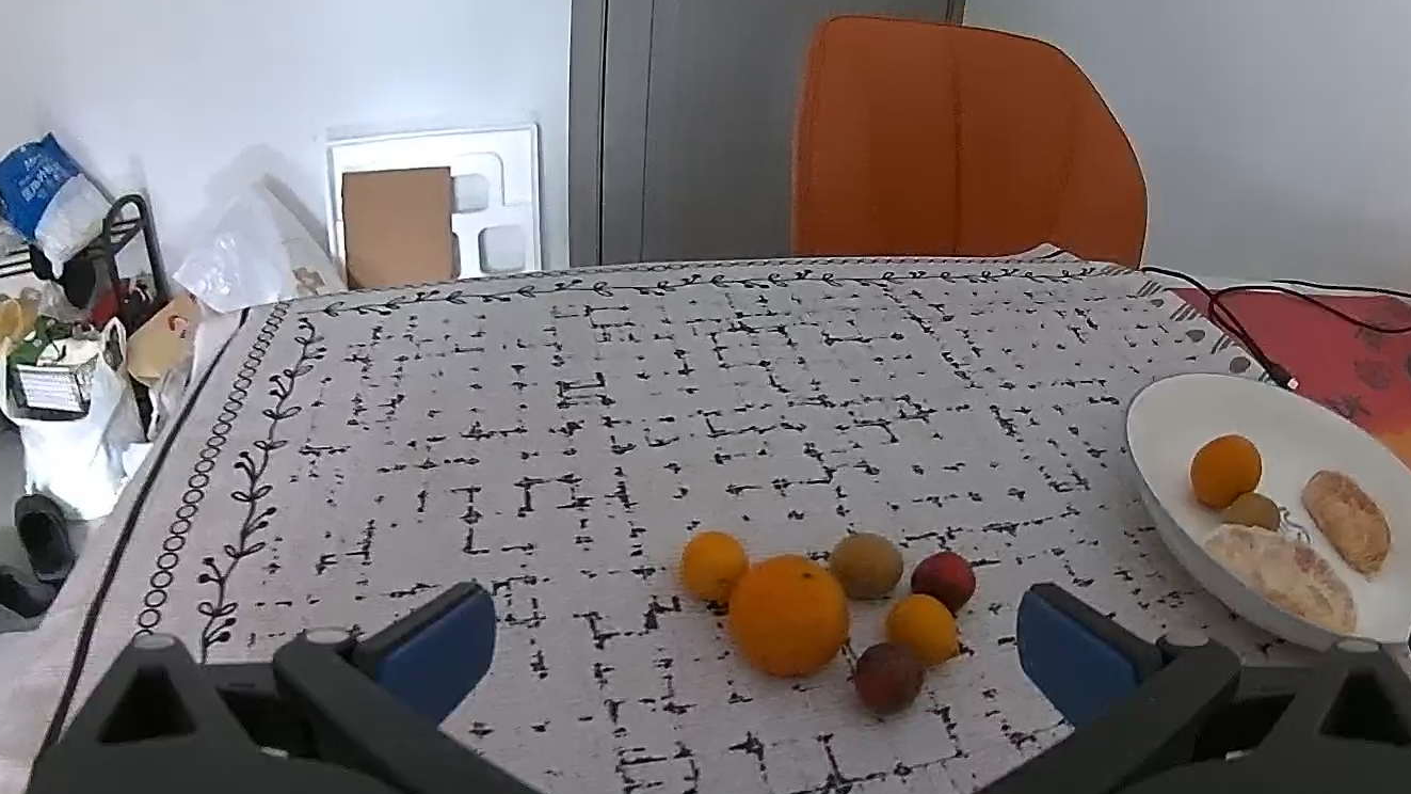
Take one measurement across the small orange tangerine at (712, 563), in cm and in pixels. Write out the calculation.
Actual size ~ 2.6 cm
Opposite edges: (693, 595), (730, 535)
Size in the image = sqrt((730 - 693)**2 + (595 - 535)**2) = 70 px
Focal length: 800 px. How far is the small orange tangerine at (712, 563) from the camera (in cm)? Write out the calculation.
Depth = focal length * actual size / size in the image = 800 * 2.6 / 70 = 29.7 cm
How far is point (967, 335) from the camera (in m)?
0.48
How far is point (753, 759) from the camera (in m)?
0.24
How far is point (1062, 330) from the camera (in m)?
0.51
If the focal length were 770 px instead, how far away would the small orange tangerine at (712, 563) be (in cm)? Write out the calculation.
Depth = focal length * actual size / size in the image = 770 * 2.6 / 70 = 28.6 cm
